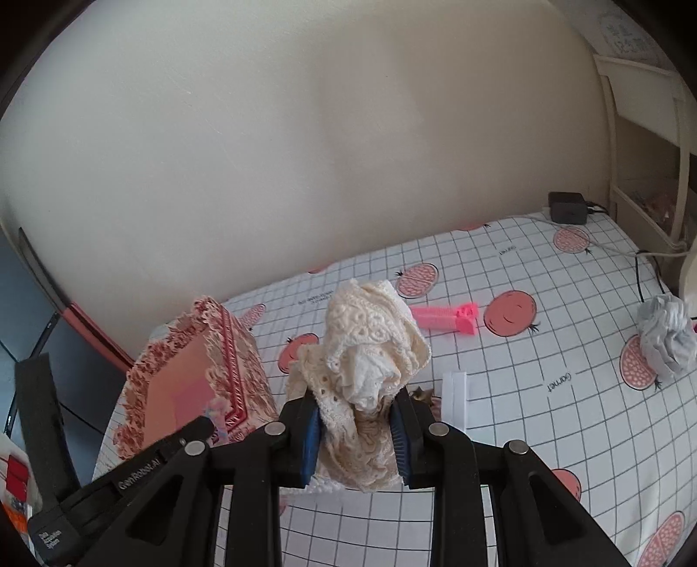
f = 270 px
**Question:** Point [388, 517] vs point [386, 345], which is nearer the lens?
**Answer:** point [386, 345]

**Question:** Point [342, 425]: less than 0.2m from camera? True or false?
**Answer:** true

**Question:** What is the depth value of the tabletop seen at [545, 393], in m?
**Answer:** 0.180m

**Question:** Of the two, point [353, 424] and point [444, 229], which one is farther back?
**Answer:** point [444, 229]

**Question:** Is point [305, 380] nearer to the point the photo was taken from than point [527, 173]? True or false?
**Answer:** true

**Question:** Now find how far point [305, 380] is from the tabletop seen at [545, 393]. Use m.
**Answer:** 0.207m

